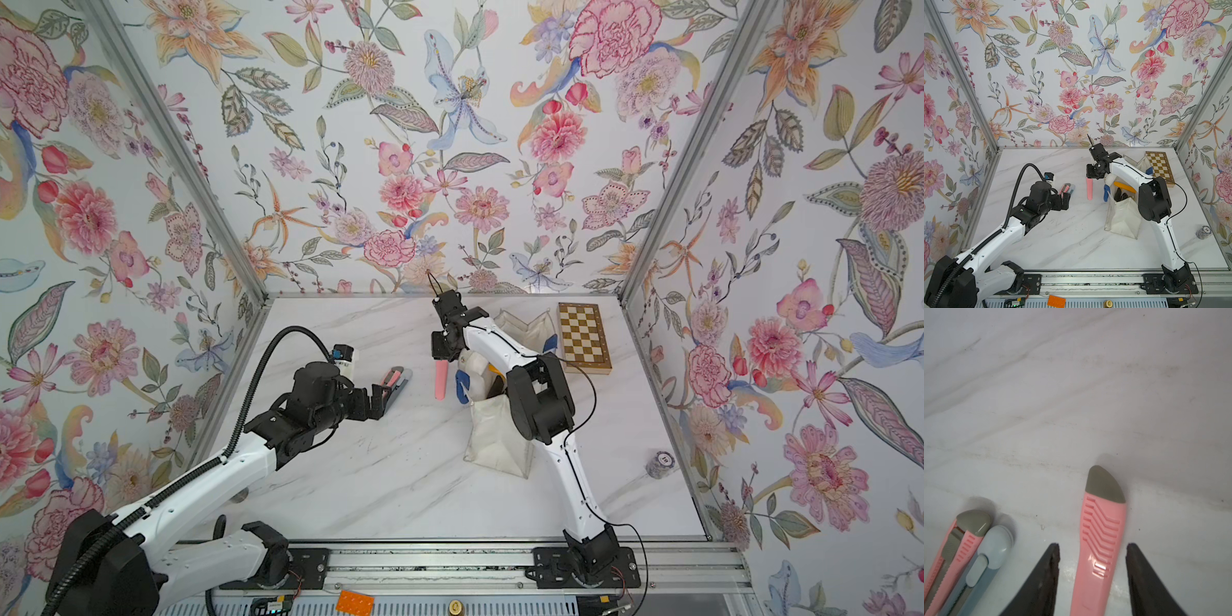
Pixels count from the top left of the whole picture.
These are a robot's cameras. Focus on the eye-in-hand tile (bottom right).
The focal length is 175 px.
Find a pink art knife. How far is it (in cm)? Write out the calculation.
Location: (1100, 536)
Edge pixels: (1080, 541), (1120, 546)
Span in pixels = sqrt((1120 - 1080)^2 + (546 - 541)^2) = 40 px
True span ≈ 3.2 cm
Distance = focal length * true span / span in pixels = 175 * 3.2 / 40 = 14.0 cm
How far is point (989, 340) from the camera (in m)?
0.173
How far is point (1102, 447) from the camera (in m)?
0.147
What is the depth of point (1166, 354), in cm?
13.3
